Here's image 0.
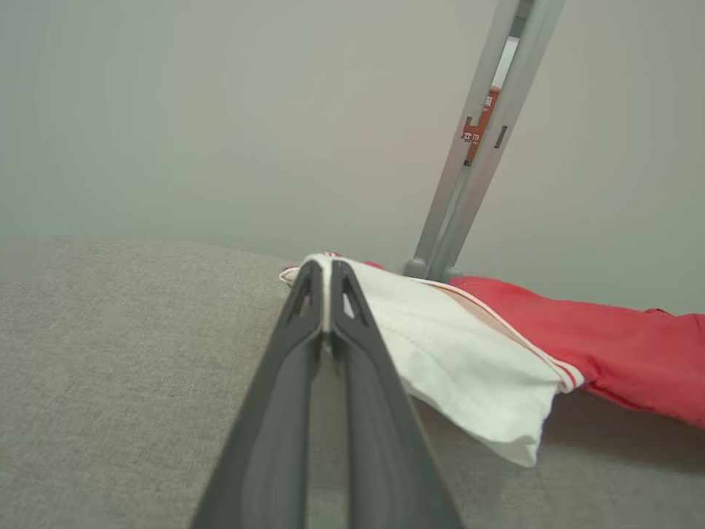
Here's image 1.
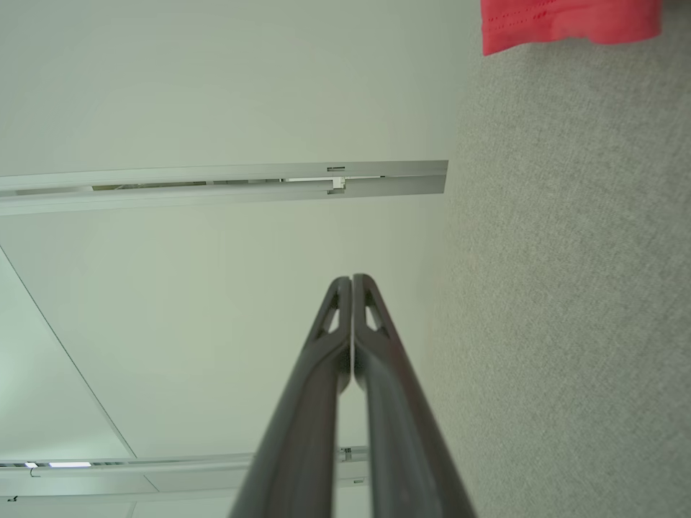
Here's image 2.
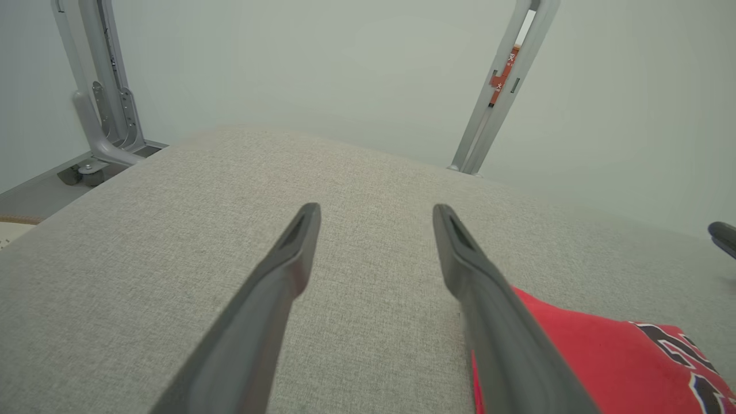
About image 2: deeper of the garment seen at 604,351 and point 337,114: Point 337,114
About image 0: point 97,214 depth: 24.5 inches
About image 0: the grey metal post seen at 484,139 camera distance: 23.2 inches
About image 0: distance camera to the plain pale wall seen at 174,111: 21.3 inches
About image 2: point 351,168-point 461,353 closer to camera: Point 461,353
